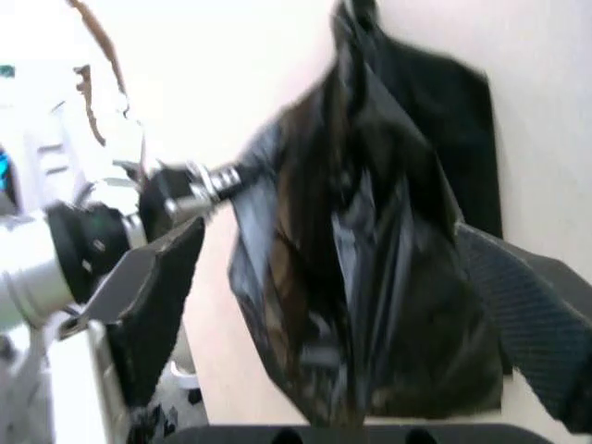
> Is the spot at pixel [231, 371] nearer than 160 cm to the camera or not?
Yes
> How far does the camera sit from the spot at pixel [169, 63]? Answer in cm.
Approximately 61.9 cm
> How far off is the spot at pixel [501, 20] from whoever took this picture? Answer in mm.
Approximately 350 mm
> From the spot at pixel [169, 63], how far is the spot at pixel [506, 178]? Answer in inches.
Approximately 24.3 in
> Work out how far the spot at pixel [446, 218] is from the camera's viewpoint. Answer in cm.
Approximately 37.3 cm
